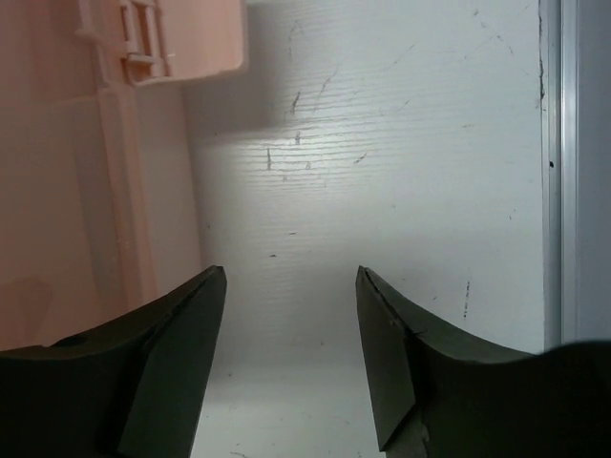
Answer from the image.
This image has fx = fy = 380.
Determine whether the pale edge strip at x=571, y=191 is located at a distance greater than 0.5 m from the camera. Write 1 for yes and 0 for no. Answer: 0
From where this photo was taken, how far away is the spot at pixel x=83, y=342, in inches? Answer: 3.0 in or so.
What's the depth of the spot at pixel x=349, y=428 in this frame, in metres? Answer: 0.283 m, roughly.
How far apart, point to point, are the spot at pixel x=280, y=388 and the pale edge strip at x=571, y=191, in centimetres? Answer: About 25.7 cm.
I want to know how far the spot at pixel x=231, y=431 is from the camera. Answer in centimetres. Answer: Somewhere near 29.0 cm.
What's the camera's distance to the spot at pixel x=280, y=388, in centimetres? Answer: Approximately 28.3 cm.
